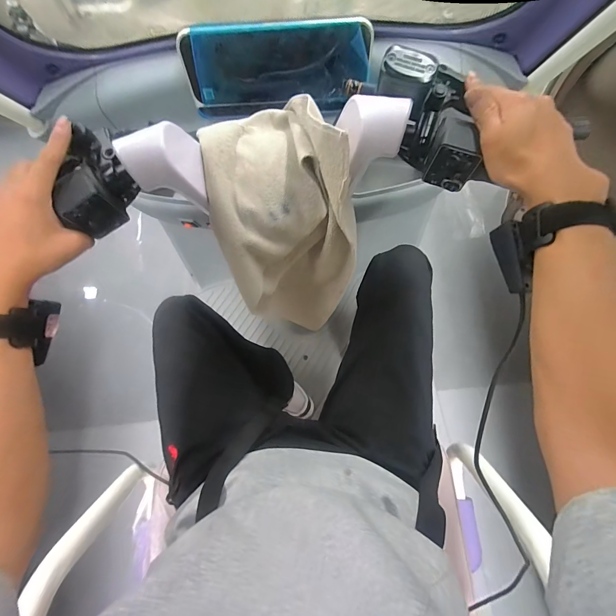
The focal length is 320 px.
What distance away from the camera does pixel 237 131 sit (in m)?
0.427

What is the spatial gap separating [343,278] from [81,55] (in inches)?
20.26

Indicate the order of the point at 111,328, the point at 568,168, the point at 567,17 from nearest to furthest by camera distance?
the point at 568,168 < the point at 567,17 < the point at 111,328

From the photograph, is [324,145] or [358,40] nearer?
[324,145]

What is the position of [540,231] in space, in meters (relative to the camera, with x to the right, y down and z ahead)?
(0.184, -0.060, 0.255)

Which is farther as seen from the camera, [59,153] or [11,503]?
[59,153]

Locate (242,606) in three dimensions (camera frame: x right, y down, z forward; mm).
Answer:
(-50, 228, 247)

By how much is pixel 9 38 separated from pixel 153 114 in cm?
18.6

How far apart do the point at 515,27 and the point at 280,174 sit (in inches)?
16.39

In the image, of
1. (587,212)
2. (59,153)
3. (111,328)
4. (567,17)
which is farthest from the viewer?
(111,328)

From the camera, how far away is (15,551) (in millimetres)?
256

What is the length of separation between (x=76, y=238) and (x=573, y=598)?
448mm

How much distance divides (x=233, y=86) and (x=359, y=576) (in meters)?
0.660

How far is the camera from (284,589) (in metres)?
0.254

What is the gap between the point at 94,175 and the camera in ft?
1.082

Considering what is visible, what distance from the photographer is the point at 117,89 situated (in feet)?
1.726

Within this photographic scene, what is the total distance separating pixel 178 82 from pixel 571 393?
676 mm

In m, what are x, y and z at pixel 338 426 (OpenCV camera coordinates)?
(0.044, 0.172, 0.469)

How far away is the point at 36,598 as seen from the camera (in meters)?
0.362

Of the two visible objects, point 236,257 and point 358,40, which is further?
point 358,40

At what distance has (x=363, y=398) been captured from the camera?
470mm

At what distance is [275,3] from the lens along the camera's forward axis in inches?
42.86

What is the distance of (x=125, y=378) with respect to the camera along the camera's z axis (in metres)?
1.427
